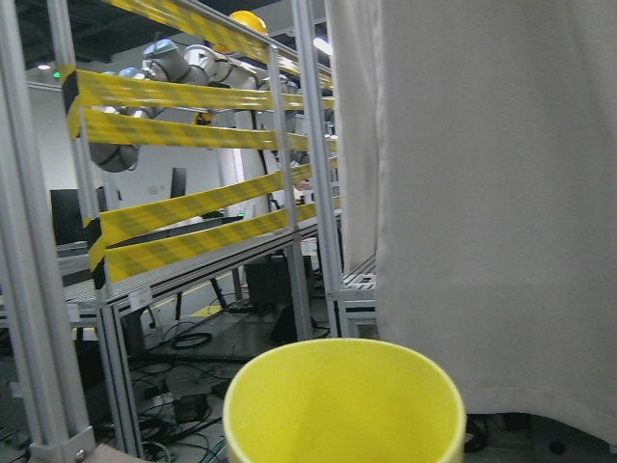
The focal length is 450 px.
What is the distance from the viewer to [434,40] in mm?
776

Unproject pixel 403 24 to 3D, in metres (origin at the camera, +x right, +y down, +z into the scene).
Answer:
(0.166, -0.365, 0.782)

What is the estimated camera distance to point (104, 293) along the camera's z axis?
3.772 feet

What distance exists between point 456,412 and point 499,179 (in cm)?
72.5

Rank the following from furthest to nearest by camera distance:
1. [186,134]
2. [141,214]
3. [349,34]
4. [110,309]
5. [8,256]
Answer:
[186,134]
[141,214]
[110,309]
[349,34]
[8,256]

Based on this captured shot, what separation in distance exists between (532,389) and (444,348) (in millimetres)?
166

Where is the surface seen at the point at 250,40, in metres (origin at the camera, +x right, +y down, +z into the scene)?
(-0.256, -0.847, 1.969)

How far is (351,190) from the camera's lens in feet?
3.55

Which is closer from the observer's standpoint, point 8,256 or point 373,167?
point 8,256

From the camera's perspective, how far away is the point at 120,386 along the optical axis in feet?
3.76

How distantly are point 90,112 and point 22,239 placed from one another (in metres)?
0.99

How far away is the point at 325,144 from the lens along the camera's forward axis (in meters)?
0.89

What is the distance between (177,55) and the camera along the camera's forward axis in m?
1.68

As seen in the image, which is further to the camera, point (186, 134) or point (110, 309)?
point (186, 134)

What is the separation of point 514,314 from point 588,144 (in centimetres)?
30.9

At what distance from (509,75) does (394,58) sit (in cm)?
19.4

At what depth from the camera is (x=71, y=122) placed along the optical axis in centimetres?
115.5

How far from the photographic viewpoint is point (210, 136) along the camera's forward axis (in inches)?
65.85

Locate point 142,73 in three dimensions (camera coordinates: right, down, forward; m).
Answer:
(-0.599, -0.576, 1.612)

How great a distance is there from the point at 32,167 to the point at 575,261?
757 millimetres

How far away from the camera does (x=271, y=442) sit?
0.15 metres

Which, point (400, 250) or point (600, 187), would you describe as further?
point (400, 250)

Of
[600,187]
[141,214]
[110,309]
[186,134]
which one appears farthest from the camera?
[186,134]
